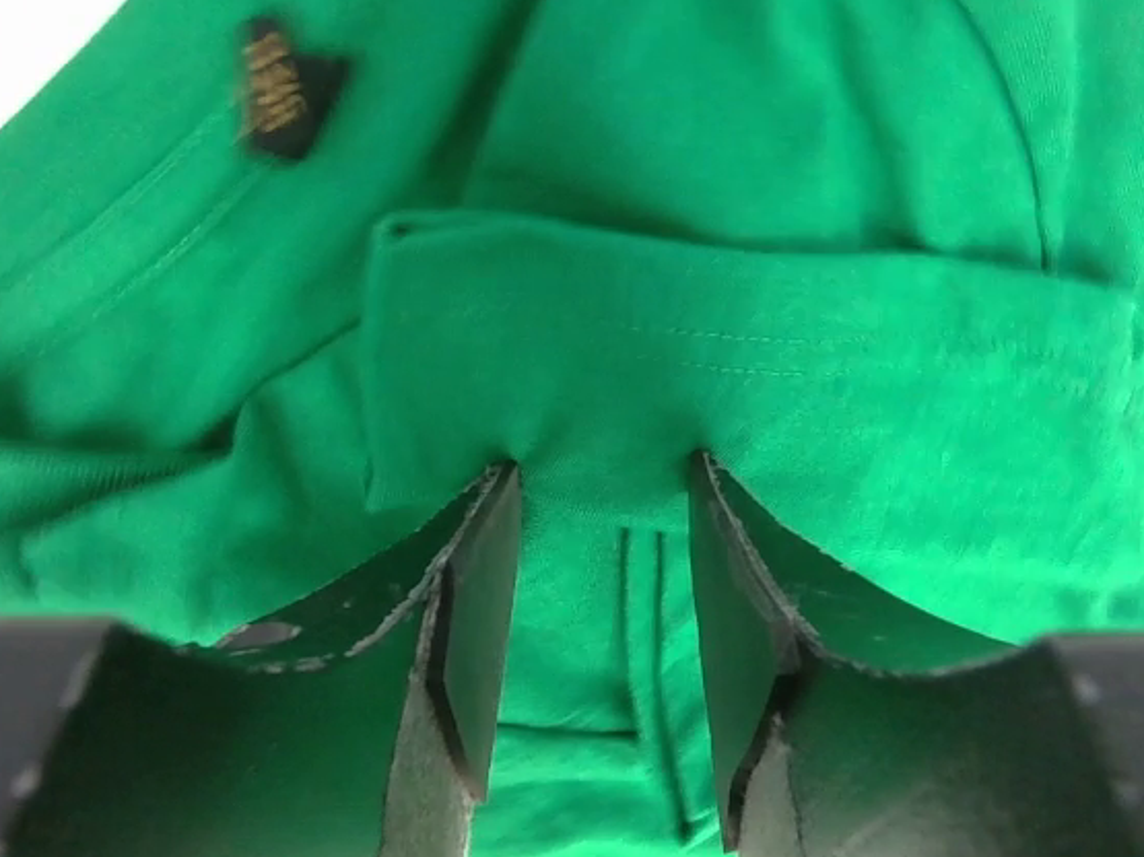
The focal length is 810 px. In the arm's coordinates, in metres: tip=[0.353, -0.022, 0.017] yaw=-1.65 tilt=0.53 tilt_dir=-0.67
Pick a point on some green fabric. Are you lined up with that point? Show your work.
Green fabric: at (846, 186)
Spot straight below the gripper: (590, 468)
Error right in the image ≈ 0.049 m
Error up in the image ≈ 0.049 m
Image right, in the arm's axes = (cos(yaw), sin(yaw)) = (cos(-1.65), sin(-1.65)) = (-0.079, -0.997)
Image up, in the arm's axes = (-sin(yaw), cos(yaw)) = (0.997, -0.079)
Move = error right · image right + error up · image up = 0.049 · (-0.079, -0.997) + 0.049 · (0.997, -0.079) = (0.045, -0.053) m
Goal = tip + move = (0.353, -0.022) + (0.045, -0.053) = (0.398, -0.075) m
Length of the move = √(0.045² + (-0.053)²) = 0.070 m
Lined up (within 0.02 m)? 0.070 ≥ 0.02, so no
